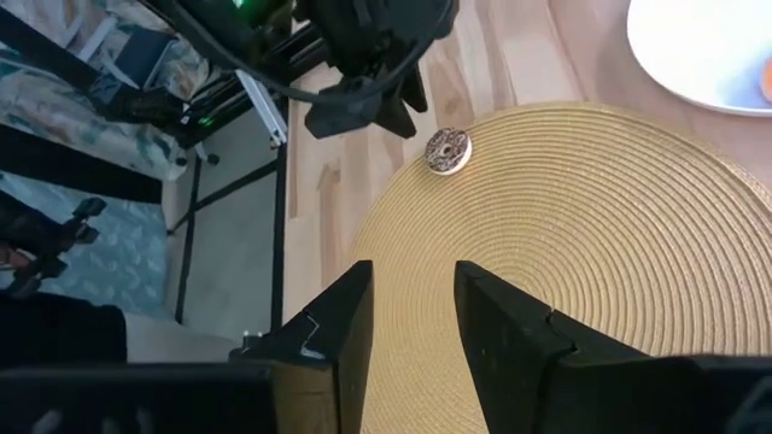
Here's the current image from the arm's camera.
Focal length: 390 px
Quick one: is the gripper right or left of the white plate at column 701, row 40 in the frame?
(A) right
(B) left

B

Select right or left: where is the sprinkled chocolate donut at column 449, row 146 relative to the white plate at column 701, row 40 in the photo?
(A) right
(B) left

B

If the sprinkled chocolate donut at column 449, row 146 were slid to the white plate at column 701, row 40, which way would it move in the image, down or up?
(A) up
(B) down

A

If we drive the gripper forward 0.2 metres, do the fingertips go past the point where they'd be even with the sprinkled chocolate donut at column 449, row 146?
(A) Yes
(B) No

B

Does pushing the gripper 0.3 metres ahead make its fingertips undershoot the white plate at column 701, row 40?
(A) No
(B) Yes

A

